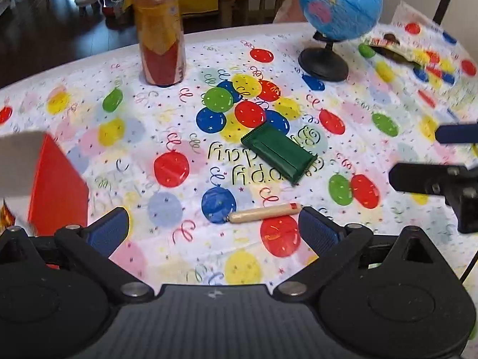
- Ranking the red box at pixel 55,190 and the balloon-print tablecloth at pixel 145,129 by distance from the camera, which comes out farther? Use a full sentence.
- Comparing how far the red box at pixel 55,190 and the balloon-print tablecloth at pixel 145,129 are from the camera, the farther is the balloon-print tablecloth.
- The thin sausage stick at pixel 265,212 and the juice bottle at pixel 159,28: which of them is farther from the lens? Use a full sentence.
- Given the thin sausage stick at pixel 265,212 and the juice bottle at pixel 159,28, the farther one from the lens is the juice bottle.
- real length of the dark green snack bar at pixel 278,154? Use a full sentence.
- Physically, the dark green snack bar at pixel 278,154 is about 8.7 cm in length.
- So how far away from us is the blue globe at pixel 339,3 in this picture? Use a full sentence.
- Looking through the camera, the blue globe at pixel 339,3 is about 30.2 cm away.
